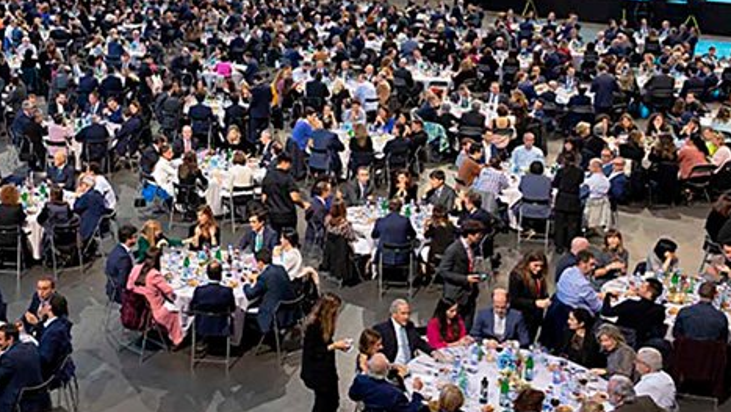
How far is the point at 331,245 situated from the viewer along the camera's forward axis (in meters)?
12.6

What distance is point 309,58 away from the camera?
74.7 ft

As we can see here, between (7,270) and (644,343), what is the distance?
7.30 meters

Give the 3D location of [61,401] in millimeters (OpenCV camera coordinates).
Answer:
(-2746, 1773, 9597)

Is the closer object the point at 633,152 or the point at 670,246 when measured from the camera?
the point at 670,246

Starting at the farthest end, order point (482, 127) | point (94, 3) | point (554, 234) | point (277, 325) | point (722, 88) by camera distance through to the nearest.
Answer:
point (94, 3)
point (722, 88)
point (482, 127)
point (554, 234)
point (277, 325)

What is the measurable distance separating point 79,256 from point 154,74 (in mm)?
7621

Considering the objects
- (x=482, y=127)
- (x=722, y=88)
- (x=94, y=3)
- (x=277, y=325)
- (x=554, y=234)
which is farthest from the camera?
(x=94, y=3)

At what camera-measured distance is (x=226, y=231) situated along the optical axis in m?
14.4

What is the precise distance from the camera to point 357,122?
15809 mm

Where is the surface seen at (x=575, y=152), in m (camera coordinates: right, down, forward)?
(2.58, -0.68, 13.70)

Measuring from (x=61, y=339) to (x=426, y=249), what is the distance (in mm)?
4943

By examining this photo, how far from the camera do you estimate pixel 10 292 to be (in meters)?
12.0

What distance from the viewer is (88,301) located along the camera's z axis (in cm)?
1185

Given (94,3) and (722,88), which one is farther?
(94,3)

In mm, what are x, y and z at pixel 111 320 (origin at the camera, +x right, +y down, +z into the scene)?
(-2716, 1228, 11366)

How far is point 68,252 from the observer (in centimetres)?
1282

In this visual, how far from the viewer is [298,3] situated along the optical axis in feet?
102

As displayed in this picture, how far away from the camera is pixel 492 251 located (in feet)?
43.8

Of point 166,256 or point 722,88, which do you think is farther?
point 722,88

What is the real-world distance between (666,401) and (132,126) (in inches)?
393

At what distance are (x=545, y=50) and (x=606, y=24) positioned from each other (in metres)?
11.1

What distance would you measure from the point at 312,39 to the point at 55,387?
1604cm
